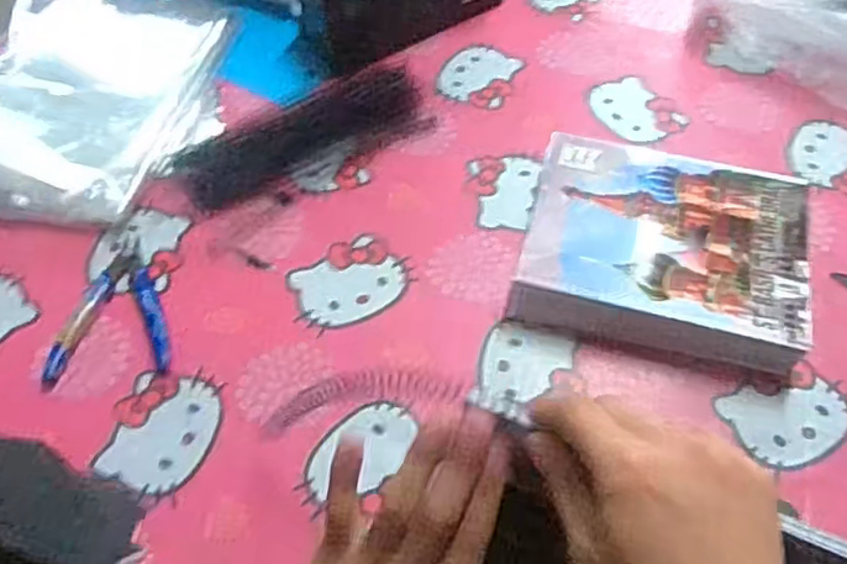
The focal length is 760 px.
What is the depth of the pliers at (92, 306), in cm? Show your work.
Edge pixels: (139, 243), (45, 390)
True size across the line of sight ≈ 12.6 cm
Size in the image = sqrt((139 - 45)^2 + (390 - 243)^2) = 174 px
Depth = focal length * true size / size in the image = 760 * 12.6 / 174 = 55.0 cm
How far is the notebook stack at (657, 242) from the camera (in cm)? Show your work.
Edge pixels: (526, 230), (810, 284)
True size across the line of sight ≈ 21.5 cm
Size in the image = sqrt((810 - 526)^2 + (284 - 230)^2) = 289 px
Depth = focal length * true size / size in the image = 760 * 21.5 / 289 = 56.5 cm
